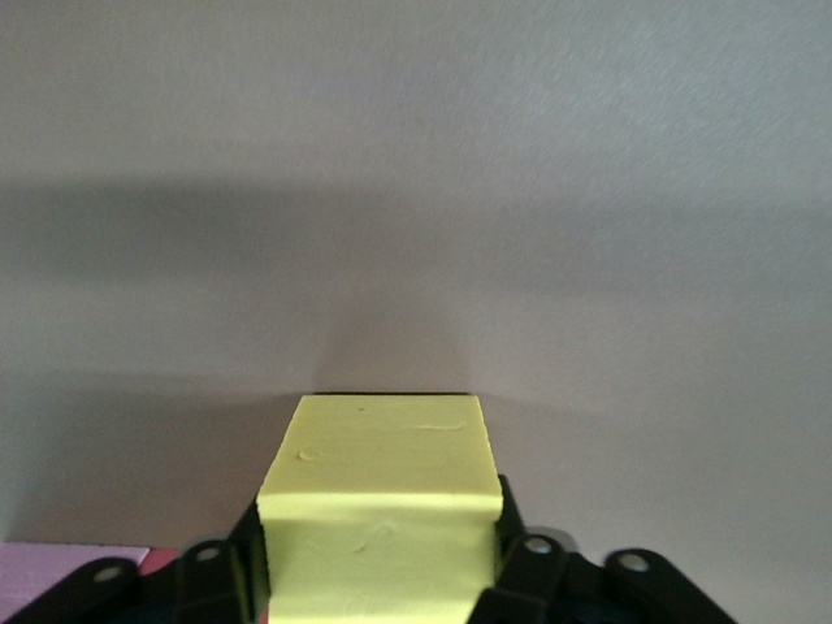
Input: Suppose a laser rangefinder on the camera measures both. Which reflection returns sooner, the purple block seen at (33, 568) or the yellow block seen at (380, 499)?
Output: The yellow block
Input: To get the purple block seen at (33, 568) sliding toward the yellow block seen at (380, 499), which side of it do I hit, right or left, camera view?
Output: Left
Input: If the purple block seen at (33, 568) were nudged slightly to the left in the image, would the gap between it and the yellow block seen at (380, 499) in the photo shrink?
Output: No
